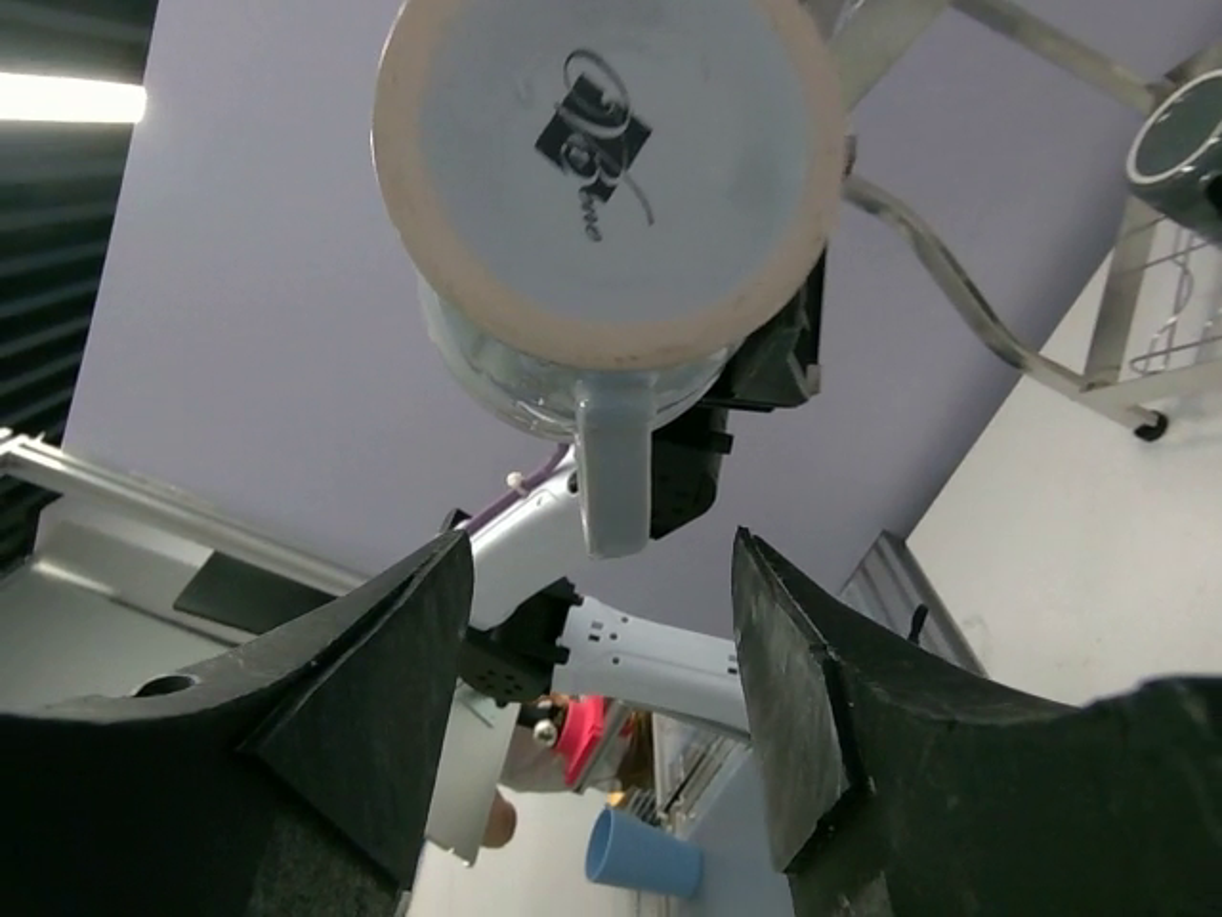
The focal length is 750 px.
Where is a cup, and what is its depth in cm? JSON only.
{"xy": [634, 854], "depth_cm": 90.9}
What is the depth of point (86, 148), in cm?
294.9
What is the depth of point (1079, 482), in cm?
60.3
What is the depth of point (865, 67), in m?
0.349
